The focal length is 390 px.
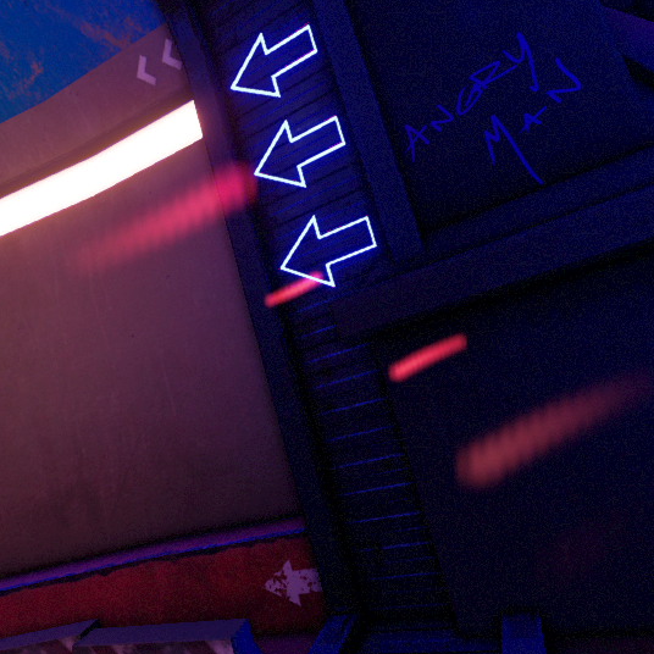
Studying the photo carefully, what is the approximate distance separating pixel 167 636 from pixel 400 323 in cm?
441

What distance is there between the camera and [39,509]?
7631mm

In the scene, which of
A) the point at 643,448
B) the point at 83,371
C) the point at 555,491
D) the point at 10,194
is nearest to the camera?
the point at 643,448

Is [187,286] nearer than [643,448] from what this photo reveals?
No

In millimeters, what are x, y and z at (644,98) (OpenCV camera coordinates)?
(5031, -3617, 5774)

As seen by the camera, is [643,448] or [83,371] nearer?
[643,448]

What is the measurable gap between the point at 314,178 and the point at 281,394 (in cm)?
296

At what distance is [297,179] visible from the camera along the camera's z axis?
541cm

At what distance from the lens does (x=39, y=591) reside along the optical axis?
6.84m

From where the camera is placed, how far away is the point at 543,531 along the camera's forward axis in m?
3.89

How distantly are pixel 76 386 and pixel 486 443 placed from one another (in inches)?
282

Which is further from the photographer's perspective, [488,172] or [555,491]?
[488,172]

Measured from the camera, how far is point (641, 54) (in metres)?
5.53

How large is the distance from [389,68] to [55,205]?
7.16 metres

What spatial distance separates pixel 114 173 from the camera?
7.82 m

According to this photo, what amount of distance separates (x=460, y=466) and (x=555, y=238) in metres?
2.56

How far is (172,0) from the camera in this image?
5.68 metres

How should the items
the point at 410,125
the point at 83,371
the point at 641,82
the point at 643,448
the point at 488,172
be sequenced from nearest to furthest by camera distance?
the point at 643,448, the point at 488,172, the point at 410,125, the point at 641,82, the point at 83,371

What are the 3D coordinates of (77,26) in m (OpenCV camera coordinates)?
(-3.98, -4.83, 6.43)

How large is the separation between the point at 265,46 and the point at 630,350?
6033 millimetres

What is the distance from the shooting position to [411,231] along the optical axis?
4.55 metres

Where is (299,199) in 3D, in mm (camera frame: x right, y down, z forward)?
(-363, -1769, 5399)

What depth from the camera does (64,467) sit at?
7.52m
